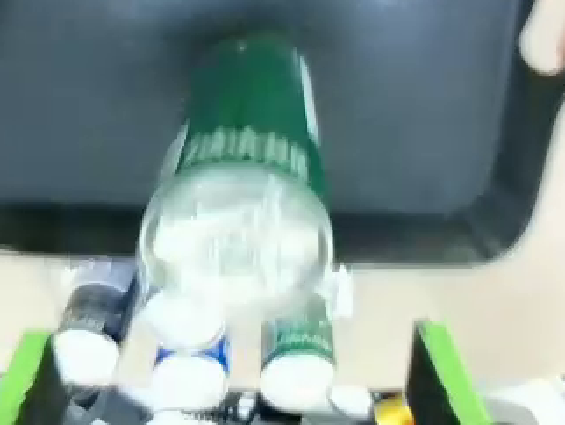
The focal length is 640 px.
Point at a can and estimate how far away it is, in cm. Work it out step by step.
Position in the image: (300, 362)
Endpoints: (262, 354), (334, 354)
Apparent size = 334 - 262 = 72 px
True size ~ 4.7 cm
Distance from the camera = focal length * true size / apparent size = 640 * 4.7 / 72 = 41.8 cm
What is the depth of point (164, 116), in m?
0.366
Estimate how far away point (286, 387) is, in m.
0.396
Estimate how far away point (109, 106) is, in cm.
36.5
